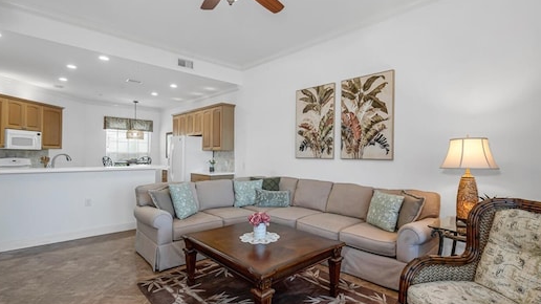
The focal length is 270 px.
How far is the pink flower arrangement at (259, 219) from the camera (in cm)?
248.0
